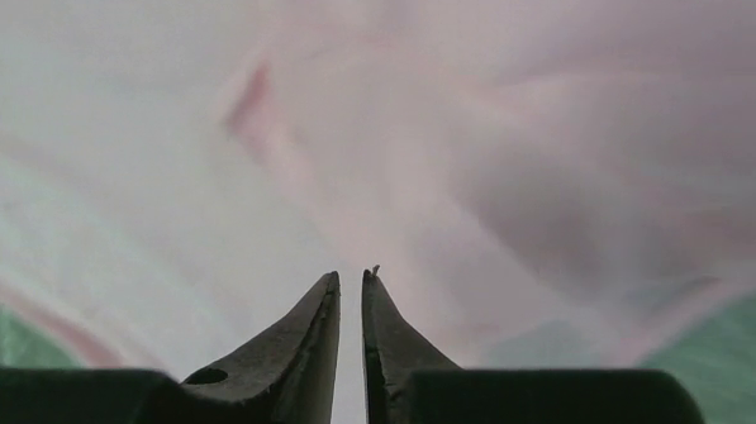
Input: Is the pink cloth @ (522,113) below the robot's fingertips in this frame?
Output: No.
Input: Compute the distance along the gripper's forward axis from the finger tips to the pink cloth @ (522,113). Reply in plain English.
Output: In the gripper's forward direction, the gap from the tips to the pink cloth @ (522,113) measures 58 millimeters.
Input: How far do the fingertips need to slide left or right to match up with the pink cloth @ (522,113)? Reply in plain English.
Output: Seen from the wrist camera, the pink cloth @ (522,113) is offset from the fingertips by 58 millimeters right.
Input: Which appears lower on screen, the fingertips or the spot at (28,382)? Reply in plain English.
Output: In the picture, the spot at (28,382) appears lower than the fingertips.
